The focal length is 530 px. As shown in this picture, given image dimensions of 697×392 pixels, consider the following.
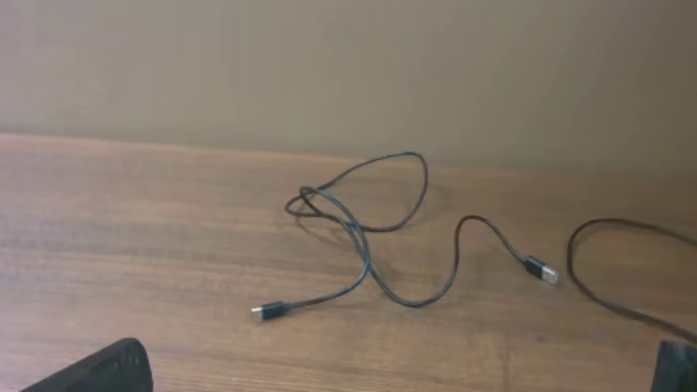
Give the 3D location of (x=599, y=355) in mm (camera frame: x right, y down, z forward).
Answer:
(171, 108, 346)

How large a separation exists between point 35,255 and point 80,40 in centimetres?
29.6

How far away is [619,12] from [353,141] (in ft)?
1.088

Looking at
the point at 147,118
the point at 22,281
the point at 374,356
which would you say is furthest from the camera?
the point at 147,118

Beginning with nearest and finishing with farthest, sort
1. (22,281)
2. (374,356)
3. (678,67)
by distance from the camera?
1. (374,356)
2. (22,281)
3. (678,67)

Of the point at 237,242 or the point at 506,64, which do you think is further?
the point at 506,64

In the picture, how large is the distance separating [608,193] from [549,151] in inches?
3.55

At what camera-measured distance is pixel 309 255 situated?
1.496 ft

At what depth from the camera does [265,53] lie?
0.612m

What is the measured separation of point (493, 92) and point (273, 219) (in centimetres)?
28.6

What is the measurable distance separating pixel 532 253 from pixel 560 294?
57 mm

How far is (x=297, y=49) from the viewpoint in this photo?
604 millimetres

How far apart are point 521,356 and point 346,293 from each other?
0.447 ft

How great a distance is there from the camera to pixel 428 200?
538 millimetres

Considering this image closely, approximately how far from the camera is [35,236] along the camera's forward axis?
1.601ft

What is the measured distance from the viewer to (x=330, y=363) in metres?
0.349

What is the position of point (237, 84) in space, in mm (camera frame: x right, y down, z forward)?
(-128, -132, 635)

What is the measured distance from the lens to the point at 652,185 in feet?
1.856

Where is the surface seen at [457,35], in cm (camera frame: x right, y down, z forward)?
(12.1, -17.7, 56.7)

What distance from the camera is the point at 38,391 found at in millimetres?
76

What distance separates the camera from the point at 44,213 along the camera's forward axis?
52.2cm

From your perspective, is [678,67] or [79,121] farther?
[79,121]

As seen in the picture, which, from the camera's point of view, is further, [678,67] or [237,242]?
[678,67]
